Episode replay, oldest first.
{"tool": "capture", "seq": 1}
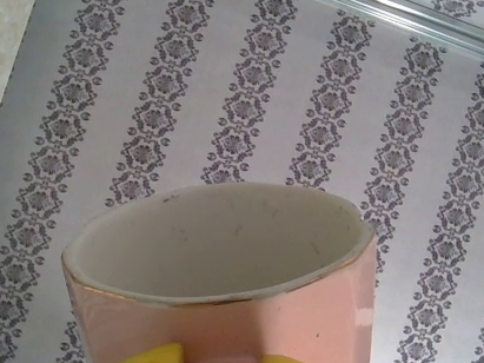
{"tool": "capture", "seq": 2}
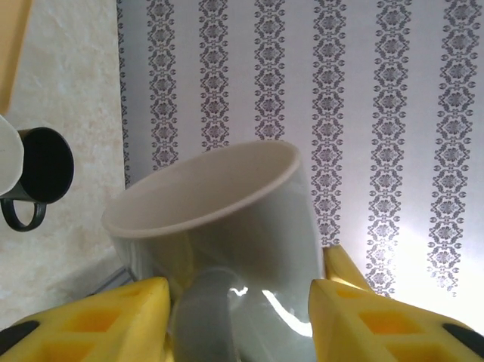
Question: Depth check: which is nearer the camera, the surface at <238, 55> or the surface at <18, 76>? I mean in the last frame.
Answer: Comparing the surface at <238, 55> and the surface at <18, 76>, the smaller distance from the camera belongs to the surface at <18, 76>.

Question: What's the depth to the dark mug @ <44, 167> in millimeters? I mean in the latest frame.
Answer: In camera coordinates, the dark mug @ <44, 167> has a depth of 378 mm.

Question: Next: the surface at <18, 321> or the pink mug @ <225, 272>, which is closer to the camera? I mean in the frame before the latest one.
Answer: From the camera's viewpoint, the closer of the surface at <18, 321> and the pink mug @ <225, 272> is the pink mug @ <225, 272>.

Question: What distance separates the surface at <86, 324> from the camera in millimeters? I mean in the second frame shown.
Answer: In camera coordinates, the surface at <86, 324> has a depth of 71 mm.

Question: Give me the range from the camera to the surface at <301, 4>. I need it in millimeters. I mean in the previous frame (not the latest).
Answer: Measured from the camera, the surface at <301, 4> is 787 mm away.

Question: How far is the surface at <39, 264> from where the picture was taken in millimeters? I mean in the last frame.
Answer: The range from the camera to the surface at <39, 264> is 456 mm.

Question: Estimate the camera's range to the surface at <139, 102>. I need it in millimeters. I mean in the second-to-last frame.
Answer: Along the camera's viewing axis, the surface at <139, 102> is 741 mm out.

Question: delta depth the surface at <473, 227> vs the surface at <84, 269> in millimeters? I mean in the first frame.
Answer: Along the optical axis, the surface at <473, 227> is offset behind the surface at <84, 269> by 696 mm.

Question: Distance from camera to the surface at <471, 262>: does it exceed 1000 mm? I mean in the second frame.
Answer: no

